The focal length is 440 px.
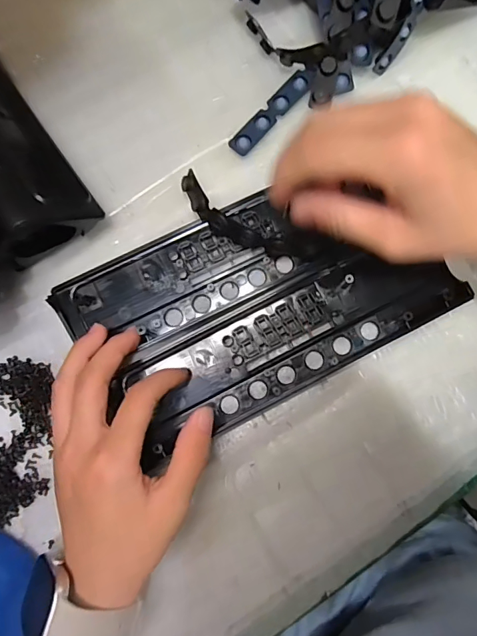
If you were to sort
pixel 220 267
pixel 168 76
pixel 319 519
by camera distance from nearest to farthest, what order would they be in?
1. pixel 319 519
2. pixel 220 267
3. pixel 168 76

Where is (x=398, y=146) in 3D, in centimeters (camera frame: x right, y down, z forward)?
(6.9, -7.3, 18.5)

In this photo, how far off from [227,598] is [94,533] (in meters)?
0.10

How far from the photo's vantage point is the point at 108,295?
31.6cm

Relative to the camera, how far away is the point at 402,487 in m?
0.28

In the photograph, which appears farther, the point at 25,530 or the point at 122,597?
the point at 25,530

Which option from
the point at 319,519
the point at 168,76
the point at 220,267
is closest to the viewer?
the point at 319,519

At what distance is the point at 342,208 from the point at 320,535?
20.8 centimetres

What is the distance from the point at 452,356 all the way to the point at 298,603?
7.57 inches

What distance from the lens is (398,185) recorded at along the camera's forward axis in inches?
7.59

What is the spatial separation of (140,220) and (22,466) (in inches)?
7.51

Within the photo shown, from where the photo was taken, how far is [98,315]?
0.31 m

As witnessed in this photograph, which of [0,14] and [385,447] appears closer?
[385,447]

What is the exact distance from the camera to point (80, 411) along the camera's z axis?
0.26 meters

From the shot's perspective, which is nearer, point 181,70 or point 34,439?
point 34,439

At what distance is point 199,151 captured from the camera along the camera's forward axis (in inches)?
13.27

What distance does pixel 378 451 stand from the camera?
0.944ft

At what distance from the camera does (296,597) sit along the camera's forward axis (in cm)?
27.7

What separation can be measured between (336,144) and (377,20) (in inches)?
6.87

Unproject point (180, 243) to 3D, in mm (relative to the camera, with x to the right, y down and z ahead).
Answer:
(-41, -53, 315)

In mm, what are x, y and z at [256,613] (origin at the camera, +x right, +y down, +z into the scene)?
(13, 190, 276)

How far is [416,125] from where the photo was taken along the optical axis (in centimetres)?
18.4

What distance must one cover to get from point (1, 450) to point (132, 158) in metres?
0.23
